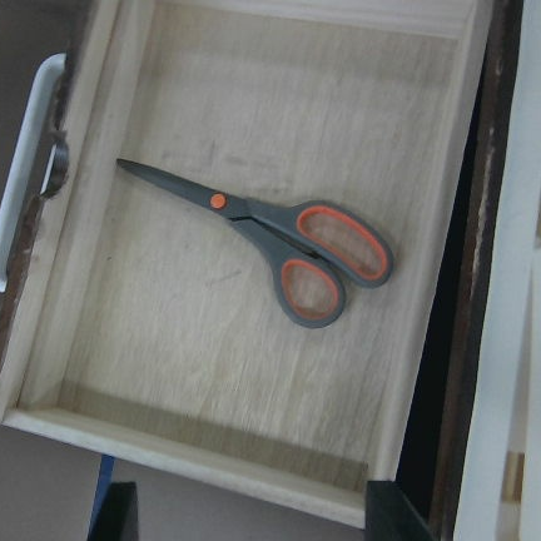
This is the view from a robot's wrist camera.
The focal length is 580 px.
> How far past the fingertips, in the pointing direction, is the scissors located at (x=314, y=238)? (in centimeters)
~22.0 cm.
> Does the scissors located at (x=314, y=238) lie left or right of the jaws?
Right.
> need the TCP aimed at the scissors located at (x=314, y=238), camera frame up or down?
Up.
